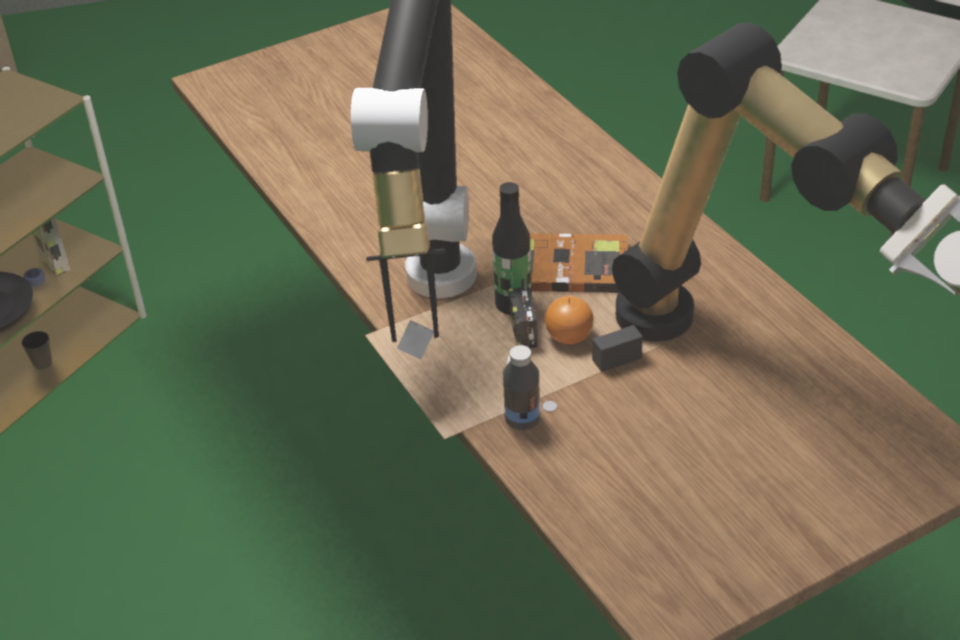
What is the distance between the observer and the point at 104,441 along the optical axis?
348.1cm

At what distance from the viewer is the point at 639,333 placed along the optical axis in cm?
222.6

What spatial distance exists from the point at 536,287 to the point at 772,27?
272.1 centimetres

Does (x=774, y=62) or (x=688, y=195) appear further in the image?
(x=688, y=195)

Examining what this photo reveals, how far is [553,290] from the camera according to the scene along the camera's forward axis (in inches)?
93.70

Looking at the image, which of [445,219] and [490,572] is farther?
[490,572]

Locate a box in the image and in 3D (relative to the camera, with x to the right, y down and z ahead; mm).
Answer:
(523,317), at (67, -4, 2247)

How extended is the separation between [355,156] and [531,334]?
0.630m

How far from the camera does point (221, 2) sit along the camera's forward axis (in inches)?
200.09

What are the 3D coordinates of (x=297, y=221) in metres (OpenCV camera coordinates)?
(-0.321, -0.173, 2.558)

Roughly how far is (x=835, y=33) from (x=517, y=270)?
6.343ft

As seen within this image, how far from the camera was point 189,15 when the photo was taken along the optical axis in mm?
5023

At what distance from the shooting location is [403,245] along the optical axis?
2075 millimetres

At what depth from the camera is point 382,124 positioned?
2.024 metres

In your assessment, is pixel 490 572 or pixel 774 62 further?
pixel 490 572

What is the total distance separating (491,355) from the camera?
89.45 inches

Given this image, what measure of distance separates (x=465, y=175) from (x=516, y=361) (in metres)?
0.656

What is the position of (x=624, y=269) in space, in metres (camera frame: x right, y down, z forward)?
(0.222, -0.077, 2.232)
